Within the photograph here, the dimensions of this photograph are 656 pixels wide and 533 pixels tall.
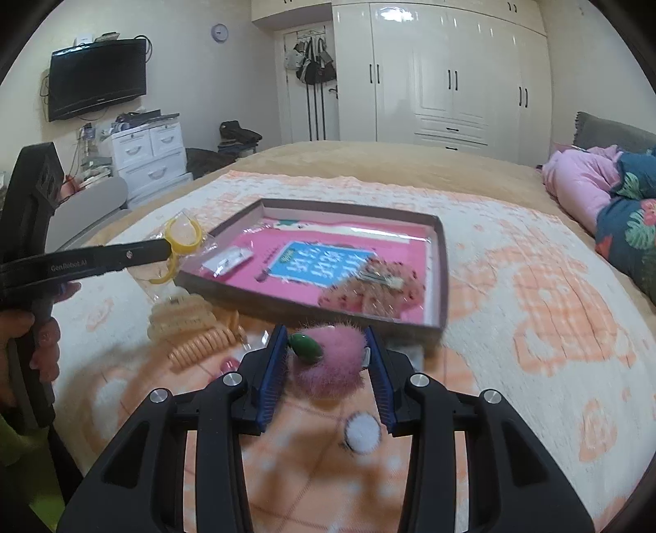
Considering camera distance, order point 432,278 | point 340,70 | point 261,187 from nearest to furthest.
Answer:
point 432,278 → point 261,187 → point 340,70

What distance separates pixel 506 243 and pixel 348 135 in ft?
8.212

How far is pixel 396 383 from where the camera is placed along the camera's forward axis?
0.255 ft

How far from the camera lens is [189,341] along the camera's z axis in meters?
0.190

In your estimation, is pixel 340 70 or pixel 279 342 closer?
pixel 279 342

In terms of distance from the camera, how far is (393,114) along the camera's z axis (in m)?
2.132

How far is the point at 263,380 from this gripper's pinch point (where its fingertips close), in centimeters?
5.6

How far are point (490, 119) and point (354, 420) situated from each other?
9.208 feet

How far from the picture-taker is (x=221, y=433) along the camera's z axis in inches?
2.05

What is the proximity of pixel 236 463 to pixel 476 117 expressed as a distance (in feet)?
9.245

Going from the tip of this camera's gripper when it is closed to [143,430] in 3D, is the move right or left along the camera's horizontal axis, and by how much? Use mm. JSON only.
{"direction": "left", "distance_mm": 55}

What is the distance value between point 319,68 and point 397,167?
2.704 meters

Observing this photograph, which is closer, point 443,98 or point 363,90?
point 443,98

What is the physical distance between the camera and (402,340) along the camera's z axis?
0.610 feet

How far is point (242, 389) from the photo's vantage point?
0.235 feet

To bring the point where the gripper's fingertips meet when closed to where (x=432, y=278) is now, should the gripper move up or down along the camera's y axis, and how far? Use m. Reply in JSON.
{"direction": "up", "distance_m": 0.027}

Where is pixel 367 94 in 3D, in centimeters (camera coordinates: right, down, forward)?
(43.3, -178.5, 209.1)

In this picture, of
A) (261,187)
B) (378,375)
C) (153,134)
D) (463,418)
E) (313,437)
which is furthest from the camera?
(153,134)

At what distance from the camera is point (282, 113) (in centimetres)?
295.5

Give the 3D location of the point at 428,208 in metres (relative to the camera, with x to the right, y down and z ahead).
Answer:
(0.193, -0.116, 0.436)

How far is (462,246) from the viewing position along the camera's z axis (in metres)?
0.326

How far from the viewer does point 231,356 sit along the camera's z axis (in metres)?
0.200

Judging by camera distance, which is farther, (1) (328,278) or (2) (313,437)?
(1) (328,278)

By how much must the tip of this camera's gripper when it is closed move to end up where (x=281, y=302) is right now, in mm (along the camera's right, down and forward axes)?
(-38, -9, 80)

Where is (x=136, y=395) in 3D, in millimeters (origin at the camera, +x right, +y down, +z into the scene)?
(-162, 108, 150)

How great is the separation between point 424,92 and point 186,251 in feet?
8.740

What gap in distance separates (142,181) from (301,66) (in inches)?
100.95
